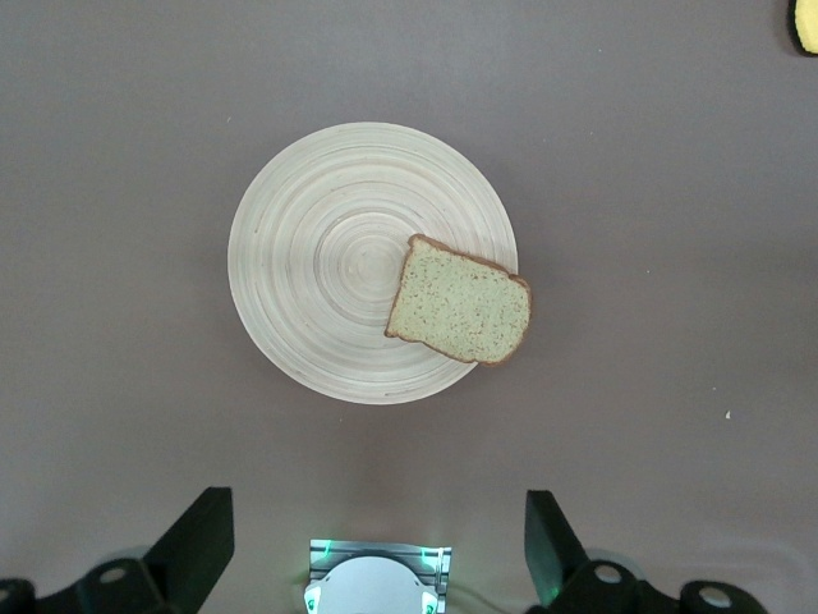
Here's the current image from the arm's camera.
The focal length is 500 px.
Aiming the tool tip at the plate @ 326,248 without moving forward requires 8.3cm left and 9.8cm up.
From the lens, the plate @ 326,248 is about 53.0cm away.
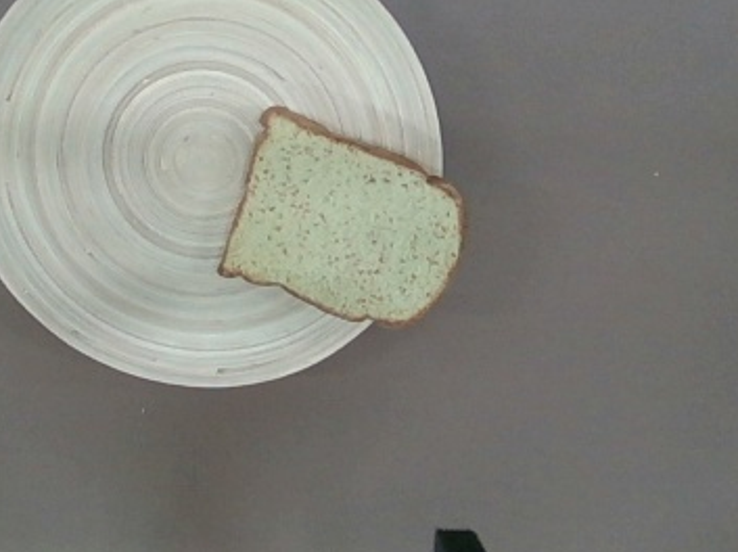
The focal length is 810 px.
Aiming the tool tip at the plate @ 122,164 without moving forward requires 7.3cm left and 7.9cm up.
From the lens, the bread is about 51.1cm away.
